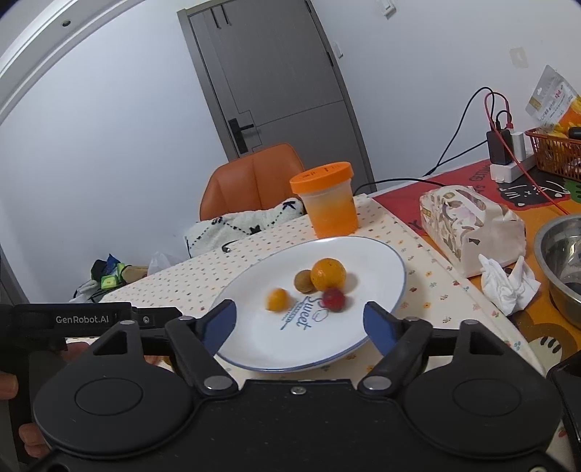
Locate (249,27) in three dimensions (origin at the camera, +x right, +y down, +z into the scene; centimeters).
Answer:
(-32.3, -138.7, 135.3)

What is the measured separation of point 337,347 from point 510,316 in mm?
156

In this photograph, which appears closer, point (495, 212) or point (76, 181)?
point (495, 212)

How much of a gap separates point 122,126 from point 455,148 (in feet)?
6.37

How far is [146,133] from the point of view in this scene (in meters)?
1.51

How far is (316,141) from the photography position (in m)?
1.69

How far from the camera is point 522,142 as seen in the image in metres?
0.37

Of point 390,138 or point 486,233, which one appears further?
point 390,138

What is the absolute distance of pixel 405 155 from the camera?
124.3cm

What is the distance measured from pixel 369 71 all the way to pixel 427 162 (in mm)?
580

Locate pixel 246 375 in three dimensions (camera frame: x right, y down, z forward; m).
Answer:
(-0.049, 0.125, 0.226)

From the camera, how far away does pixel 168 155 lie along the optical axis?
1.59 m

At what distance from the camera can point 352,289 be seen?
0.28m

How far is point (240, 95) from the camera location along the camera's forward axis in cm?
151.5

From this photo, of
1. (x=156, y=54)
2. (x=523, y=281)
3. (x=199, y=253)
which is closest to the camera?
(x=523, y=281)

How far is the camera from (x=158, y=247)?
177.5cm

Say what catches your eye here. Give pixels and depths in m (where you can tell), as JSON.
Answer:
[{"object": "small yellow fruit", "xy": [278, 300], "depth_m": 0.288}, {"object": "steel bowl", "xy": [563, 261]}, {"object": "red berry", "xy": [333, 299], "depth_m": 0.256}, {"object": "orange-lidded jar", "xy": [327, 199], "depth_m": 0.403}, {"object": "brown longan", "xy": [303, 281], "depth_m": 0.302}, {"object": "white plate", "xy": [374, 261], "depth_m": 0.282}]

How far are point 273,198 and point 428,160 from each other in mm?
691
